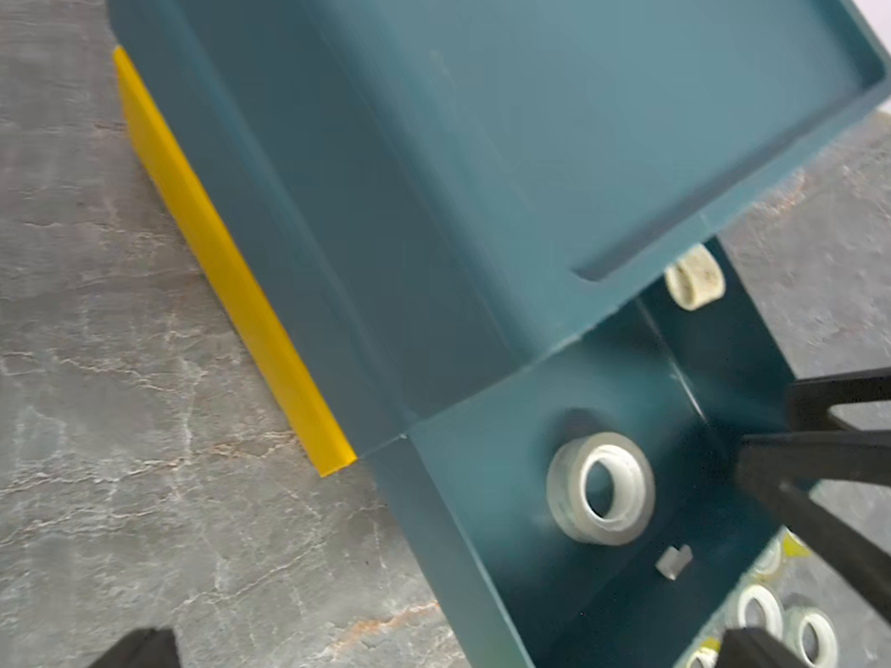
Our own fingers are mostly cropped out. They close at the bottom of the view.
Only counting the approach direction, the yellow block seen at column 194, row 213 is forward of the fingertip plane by 0.20 m.
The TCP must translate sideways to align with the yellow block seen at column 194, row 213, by 0.11 m to the left.
